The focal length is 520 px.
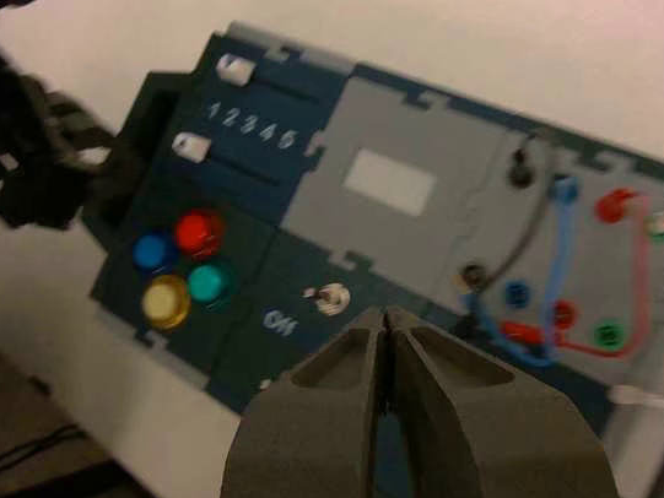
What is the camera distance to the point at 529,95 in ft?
1.13

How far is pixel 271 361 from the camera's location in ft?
0.98

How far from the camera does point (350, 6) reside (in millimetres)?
405

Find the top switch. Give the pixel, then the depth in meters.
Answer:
[333,297], 0.288 meters

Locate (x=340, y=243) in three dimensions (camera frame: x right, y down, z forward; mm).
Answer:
(5, -3, 292)

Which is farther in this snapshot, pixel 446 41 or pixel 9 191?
pixel 446 41

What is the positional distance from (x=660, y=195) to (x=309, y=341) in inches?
7.47

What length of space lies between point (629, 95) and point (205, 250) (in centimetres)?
28.4

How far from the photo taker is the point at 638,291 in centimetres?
23.0

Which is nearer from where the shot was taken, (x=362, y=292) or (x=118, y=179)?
(x=362, y=292)

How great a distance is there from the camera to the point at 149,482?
41.6 cm

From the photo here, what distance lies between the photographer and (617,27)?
0.33 m

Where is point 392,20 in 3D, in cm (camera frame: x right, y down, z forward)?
(4.6, -17.4, 39.0)

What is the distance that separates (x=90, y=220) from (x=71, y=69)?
0.23 meters

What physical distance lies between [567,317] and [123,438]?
357mm

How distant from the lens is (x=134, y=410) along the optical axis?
428 mm

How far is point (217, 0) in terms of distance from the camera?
455mm

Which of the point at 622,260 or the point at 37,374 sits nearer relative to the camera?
the point at 622,260
